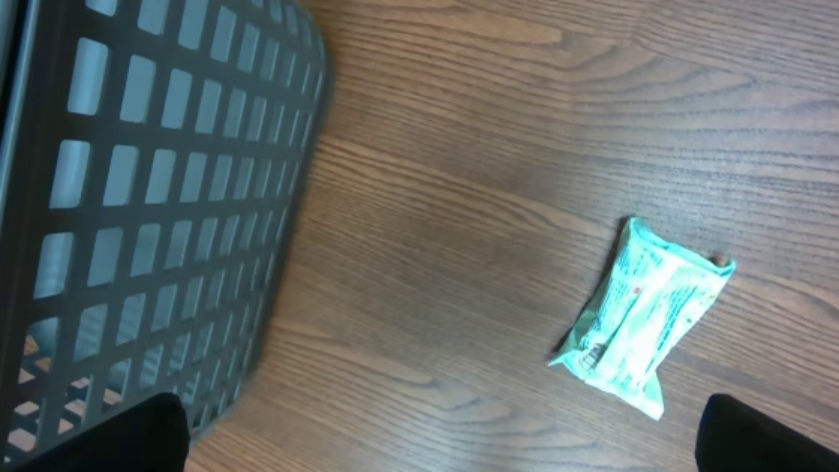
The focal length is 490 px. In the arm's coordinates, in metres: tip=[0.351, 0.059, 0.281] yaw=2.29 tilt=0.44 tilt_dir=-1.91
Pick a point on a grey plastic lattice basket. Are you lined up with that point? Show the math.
Grey plastic lattice basket: at (150, 135)
Going straight down, the gripper lands at: (516, 265)
Error right in the picture ~ -0.145 m
Error up in the picture ~ 0.074 m
Picture right, in the arm's axes = (cos(yaw), sin(yaw)) = (cos(2.29), sin(2.29)) = (-0.659, 0.752)
Picture up, in the arm's axes = (-sin(yaw), cos(yaw)) = (-0.752, -0.659)
Move = error right * picture right + error up * picture up = -0.145 * (-0.659, 0.752) + 0.074 * (-0.752, -0.659) = (0.040, -0.158) m
Goal = tip + move = (0.351, 0.059) + (0.040, -0.158) = (0.391, -0.099) m
Distance to move = sqrt(0.040**2 + (-0.158)**2) = 0.163 m
Lined up (within 0.02 m)? 0.163 >= 0.02, so no
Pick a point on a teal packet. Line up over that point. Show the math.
Teal packet: at (656, 294)
Going straight down, the gripper lands at: (516, 265)
Error right in the picture ~ 0.100 m
Error up in the picture ~ -0.015 m
Picture right, in the arm's axes = (cos(yaw), sin(yaw)) = (cos(2.29), sin(2.29)) = (-0.659, 0.752)
Picture up, in the arm's axes = (-sin(yaw), cos(yaw)) = (-0.752, -0.659)
Move = error right * picture right + error up * picture up = 0.100 * (-0.659, 0.752) + (-0.015) * (-0.752, -0.659) = (-0.055, 0.085) m
Goal = tip + move = (0.351, 0.059) + (-0.055, 0.085) = (0.296, 0.144) m
Distance to move = sqrt((-0.055)**2 + 0.085**2) = 0.101 m
Lined up already (within 0.02 m)? 0.101 >= 0.02, so no
